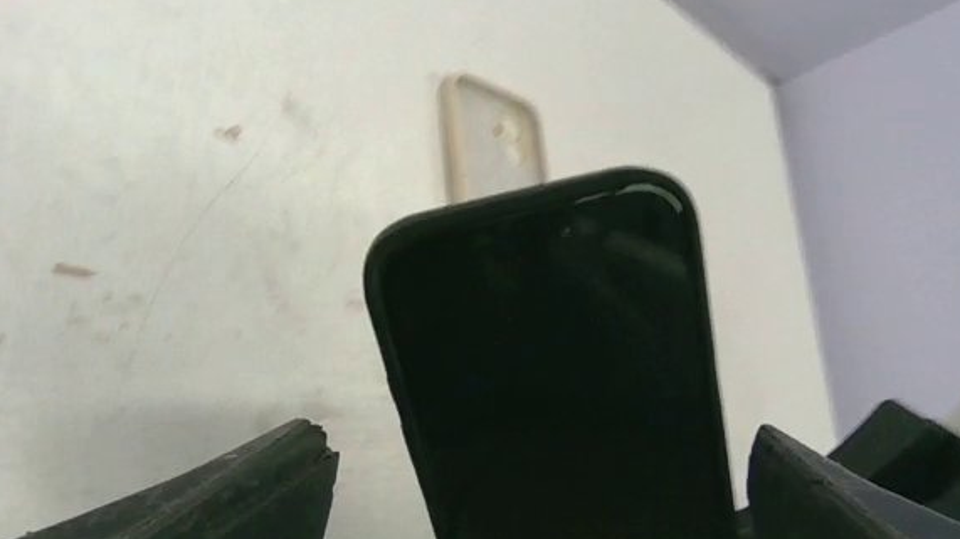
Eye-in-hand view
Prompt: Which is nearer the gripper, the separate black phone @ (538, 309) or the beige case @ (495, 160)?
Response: the separate black phone

